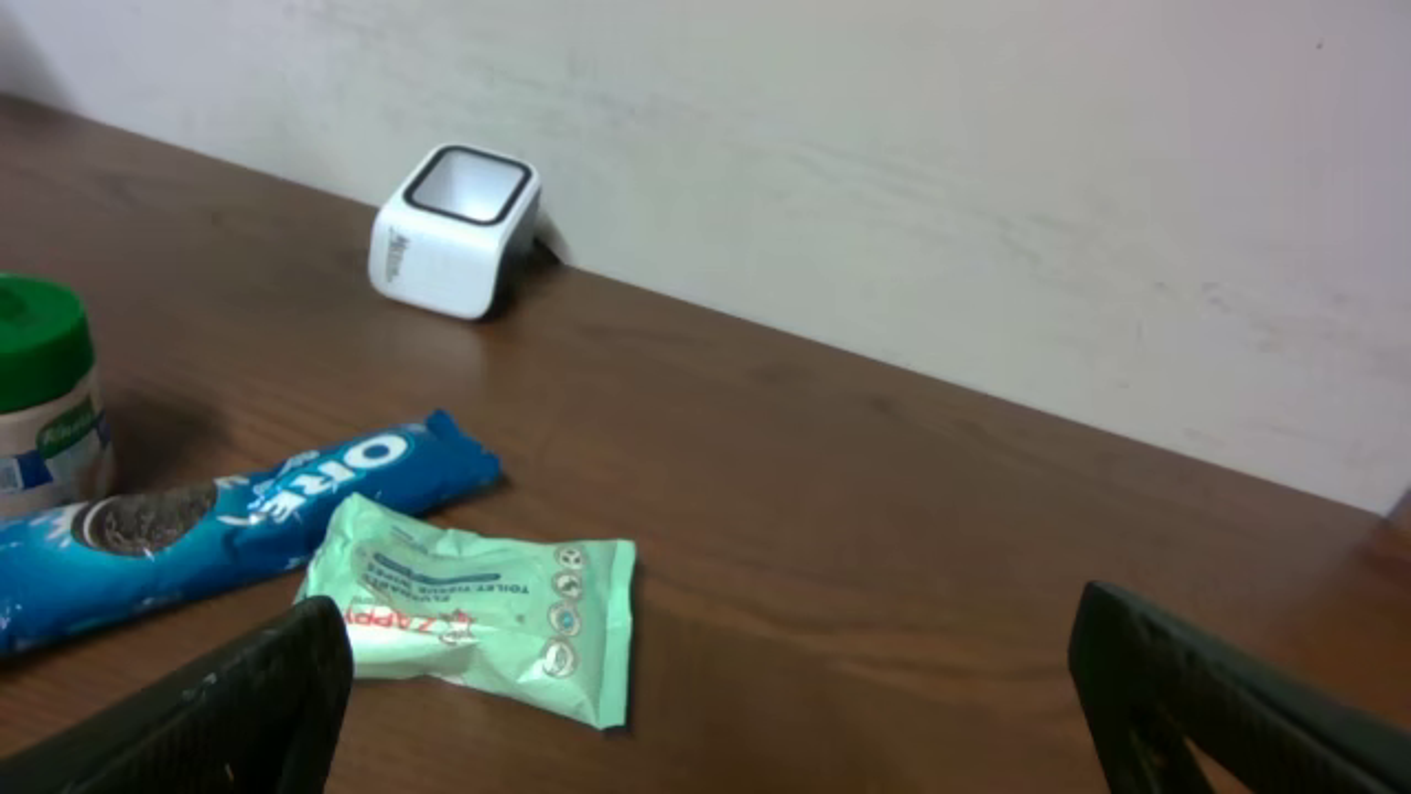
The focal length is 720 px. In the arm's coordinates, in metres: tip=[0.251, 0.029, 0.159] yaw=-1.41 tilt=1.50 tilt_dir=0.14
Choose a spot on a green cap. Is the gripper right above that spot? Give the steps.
Green cap: at (47, 345)
Where the gripper would land: below the image
Error right in the image ≈ -0.214 m
Error up in the image ≈ 0.155 m
Image right, in the arm's axes = (cos(yaw), sin(yaw)) = (cos(-1.41), sin(-1.41)) = (0.160, -0.987)
Image up, in the arm's axes = (-sin(yaw), cos(yaw)) = (0.987, 0.160)
Move = error right × image right + error up × image up = -0.214 × (0.160, -0.987) + 0.155 × (0.987, 0.160) = (0.119, 0.236) m
Target = tip + move = (0.251, 0.029) + (0.119, 0.236) = (0.370, 0.265) m
Distance to move = √(0.119² + 0.236²) = 0.264 m
Lined up (within 0.02 m)? 0.264 ≥ 0.02, so no
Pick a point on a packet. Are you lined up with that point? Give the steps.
Packet: at (492, 614)
Where the gripper would land: below the image
Error right in the image ≈ -0.046 m
Error up in the image ≈ 0.122 m
Image right, in the arm's axes = (cos(yaw), sin(yaw)) = (cos(-1.41), sin(-1.41)) = (0.160, -0.987)
Image up, in the arm's axes = (-sin(yaw), cos(yaw)) = (0.987, 0.160)
Move = error right × image right + error up × image up = -0.046 × (0.160, -0.987) + 0.122 × (0.987, 0.160) = (0.113, 0.065) m
Target = tip + move = (0.251, 0.029) + (0.113, 0.065) = (0.364, 0.094) m
Distance to move = √(0.113² + 0.065²) = 0.130 m
Lined up (within 0.02 m)? 0.130 ≥ 0.02, so no
